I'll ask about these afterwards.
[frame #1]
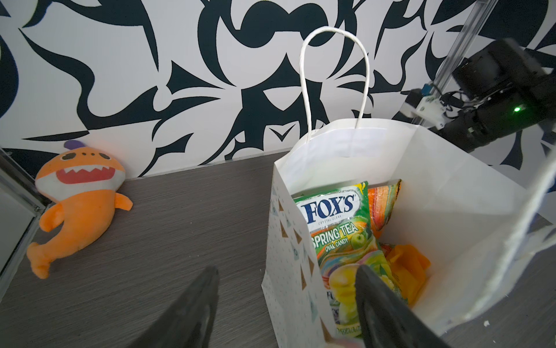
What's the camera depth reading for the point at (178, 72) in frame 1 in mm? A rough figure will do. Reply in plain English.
Its depth is about 413 mm.
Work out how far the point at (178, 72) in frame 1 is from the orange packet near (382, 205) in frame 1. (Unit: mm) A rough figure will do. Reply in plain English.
456 mm or so.
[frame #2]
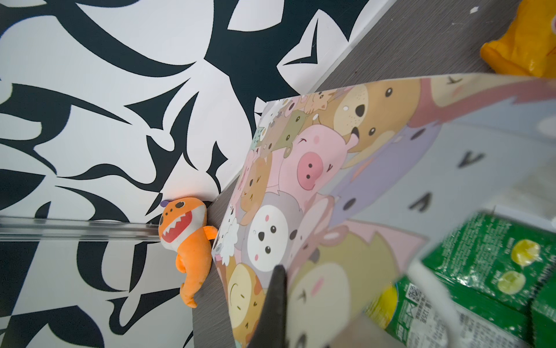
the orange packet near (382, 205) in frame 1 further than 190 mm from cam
Yes.
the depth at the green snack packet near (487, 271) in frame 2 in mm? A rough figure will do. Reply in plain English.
Depth: 149 mm.
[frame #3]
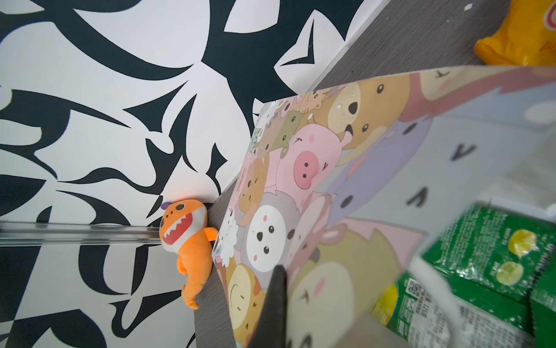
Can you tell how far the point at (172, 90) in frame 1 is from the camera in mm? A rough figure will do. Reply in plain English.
The point at (172, 90) in frame 1 sits about 429 mm away.
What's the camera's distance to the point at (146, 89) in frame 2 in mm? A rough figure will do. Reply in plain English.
It's roughly 313 mm from the lens.
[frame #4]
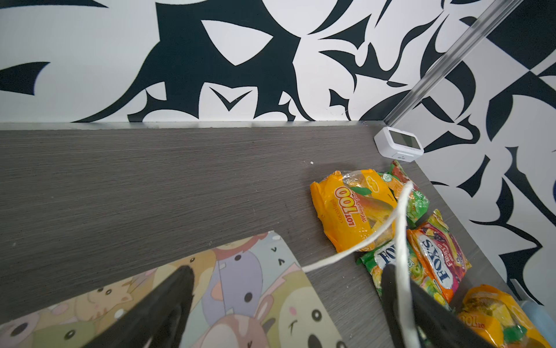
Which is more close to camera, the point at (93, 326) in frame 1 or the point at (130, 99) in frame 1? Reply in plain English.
The point at (93, 326) in frame 1 is the nearer one.
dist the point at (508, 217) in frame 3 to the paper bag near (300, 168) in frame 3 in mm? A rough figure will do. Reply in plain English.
That's roughly 160 mm.
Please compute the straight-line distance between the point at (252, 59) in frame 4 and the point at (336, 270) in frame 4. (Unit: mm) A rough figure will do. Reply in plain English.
About 386 mm apart.
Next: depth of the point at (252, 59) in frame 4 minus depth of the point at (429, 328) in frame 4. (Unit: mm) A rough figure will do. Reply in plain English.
Approximately 299 mm.
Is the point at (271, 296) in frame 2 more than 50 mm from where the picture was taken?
Yes.
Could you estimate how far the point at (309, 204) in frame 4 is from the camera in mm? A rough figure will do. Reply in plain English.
About 389 mm from the camera.
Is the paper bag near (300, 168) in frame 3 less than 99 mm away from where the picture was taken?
No.
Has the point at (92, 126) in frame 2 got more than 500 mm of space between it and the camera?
No.
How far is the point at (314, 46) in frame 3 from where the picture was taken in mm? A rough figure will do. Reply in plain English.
About 351 mm.
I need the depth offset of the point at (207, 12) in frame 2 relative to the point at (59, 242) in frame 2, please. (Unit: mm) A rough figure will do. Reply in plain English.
-169 mm.
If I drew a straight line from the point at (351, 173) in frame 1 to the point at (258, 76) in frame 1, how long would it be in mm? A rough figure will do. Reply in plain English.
Estimated: 333 mm.
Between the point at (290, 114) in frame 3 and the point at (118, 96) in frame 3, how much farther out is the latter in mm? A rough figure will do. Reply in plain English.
The point at (118, 96) in frame 3 is 107 mm farther back.
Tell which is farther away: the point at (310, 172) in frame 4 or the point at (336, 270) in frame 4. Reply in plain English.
The point at (310, 172) in frame 4 sits farther back.
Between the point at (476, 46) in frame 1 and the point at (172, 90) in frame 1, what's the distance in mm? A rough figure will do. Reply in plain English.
Estimated: 888 mm.
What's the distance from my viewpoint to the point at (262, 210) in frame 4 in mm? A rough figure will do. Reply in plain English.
Around 344 mm.
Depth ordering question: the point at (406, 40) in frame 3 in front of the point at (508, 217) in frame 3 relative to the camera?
No.
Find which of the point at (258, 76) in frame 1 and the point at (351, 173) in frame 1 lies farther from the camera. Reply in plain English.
The point at (258, 76) in frame 1 is deeper.
